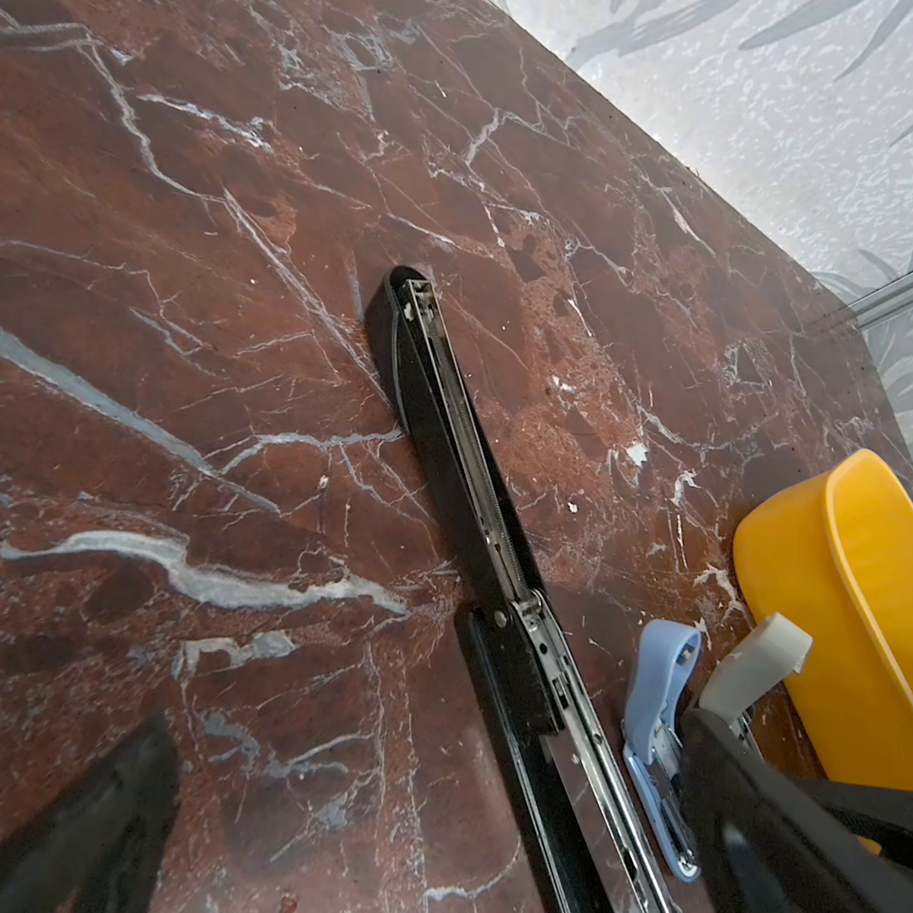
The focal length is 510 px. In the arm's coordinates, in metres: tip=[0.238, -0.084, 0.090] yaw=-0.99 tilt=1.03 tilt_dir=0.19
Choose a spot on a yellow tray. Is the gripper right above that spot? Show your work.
Yellow tray: pixel (838, 559)
Spot straight below the gripper: (275, 739)
Offset right in the image: about 0.269 m
Offset up in the image: about 0.073 m
Image right, in the arm's axes = (cos(yaw), sin(yaw)) = (cos(-0.99), sin(-0.99)) = (0.549, -0.836)
Image up, in the arm's axes = (-sin(yaw), cos(yaw)) = (0.836, 0.549)
Move = offset right * image right + offset up * image up = 0.269 * (0.549, -0.836) + 0.073 * (0.836, 0.549) = (0.209, -0.185) m
Goal = tip + move = (0.238, -0.084) + (0.209, -0.185) = (0.447, -0.269) m
Length of the move = sqrt(0.209^2 + (-0.185)^2) = 0.279 m
Lined up (within 0.02 m)? 0.279 >= 0.02, so no
